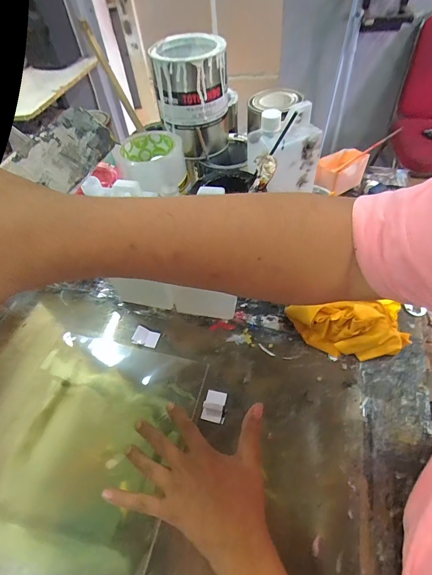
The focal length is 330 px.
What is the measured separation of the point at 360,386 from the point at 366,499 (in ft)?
0.435

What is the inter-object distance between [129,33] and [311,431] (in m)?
1.982

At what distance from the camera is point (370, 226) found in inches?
9.56

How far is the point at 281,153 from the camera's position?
450 mm

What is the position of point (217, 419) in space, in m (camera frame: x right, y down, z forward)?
(0.002, 0.173, 0.426)

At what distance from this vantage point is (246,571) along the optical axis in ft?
0.946

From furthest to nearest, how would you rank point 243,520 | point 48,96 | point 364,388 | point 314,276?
point 48,96
point 364,388
point 243,520
point 314,276

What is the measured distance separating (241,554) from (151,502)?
0.106 m

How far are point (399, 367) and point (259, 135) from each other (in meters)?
0.372

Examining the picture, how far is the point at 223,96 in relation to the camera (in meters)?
0.472

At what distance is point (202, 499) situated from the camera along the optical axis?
0.338m

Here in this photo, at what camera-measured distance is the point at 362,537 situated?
344 millimetres

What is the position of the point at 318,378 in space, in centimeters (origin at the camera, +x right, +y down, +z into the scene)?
(14.2, 12.6, 45.4)

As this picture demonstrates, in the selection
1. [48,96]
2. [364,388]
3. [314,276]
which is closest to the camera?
[314,276]

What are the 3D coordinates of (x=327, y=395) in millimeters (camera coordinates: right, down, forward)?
(150, 145, 437)

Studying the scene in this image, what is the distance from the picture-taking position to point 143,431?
16.17 inches

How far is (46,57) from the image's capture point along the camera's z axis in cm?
166.9

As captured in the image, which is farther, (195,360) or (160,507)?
(195,360)

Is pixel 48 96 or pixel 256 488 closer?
pixel 256 488

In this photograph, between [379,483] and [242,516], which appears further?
[379,483]

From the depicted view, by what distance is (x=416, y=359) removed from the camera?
45.9cm

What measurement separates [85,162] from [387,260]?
23.0 centimetres

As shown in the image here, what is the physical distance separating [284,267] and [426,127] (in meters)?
1.831
